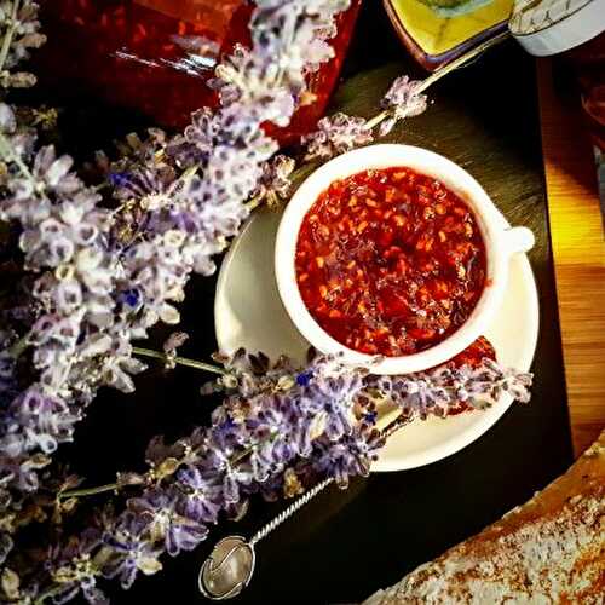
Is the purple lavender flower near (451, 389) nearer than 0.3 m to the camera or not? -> no
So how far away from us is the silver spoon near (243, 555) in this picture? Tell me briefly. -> Looks like 0.613 m.
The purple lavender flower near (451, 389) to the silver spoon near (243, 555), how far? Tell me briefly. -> Estimated: 0.096 m.
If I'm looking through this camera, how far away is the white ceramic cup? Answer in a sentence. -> I'd say 0.602 m.
